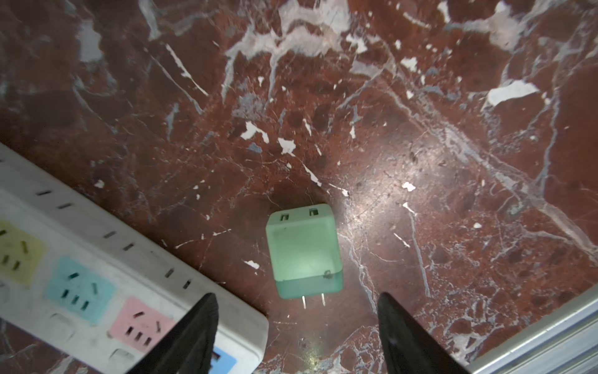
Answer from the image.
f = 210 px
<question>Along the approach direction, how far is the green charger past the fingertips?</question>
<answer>approximately 33 millimeters</answer>
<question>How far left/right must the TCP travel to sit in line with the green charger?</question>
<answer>right: 4 millimeters</answer>
